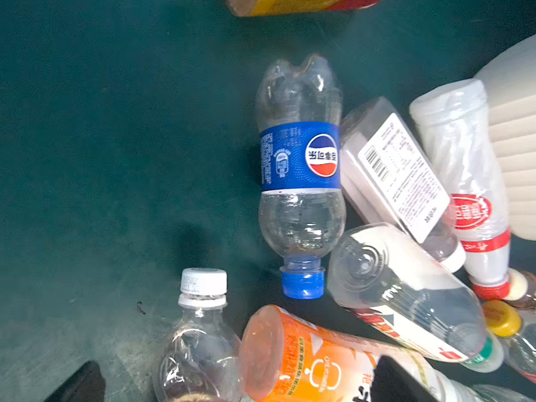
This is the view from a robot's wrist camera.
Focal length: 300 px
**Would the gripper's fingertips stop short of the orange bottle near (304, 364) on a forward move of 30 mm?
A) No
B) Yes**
B

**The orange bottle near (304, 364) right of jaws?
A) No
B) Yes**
B

